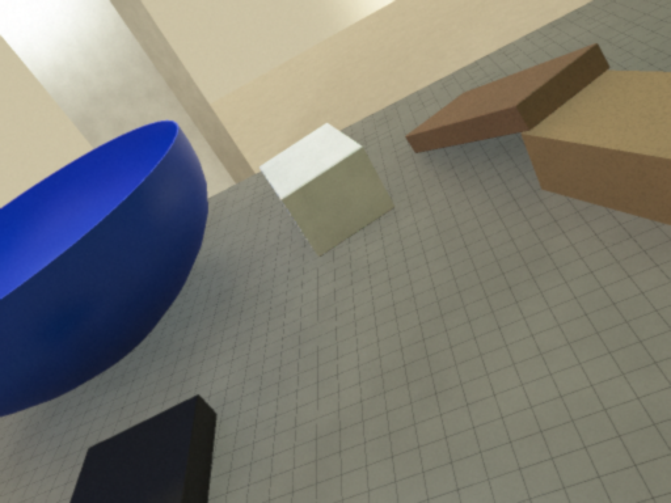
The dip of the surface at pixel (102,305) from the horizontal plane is 72 deg.
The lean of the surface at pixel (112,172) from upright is 8 deg.
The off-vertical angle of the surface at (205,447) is 0 deg.
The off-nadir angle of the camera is 61 deg.
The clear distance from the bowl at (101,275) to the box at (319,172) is 38 mm.
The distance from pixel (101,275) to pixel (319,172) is 132 mm.
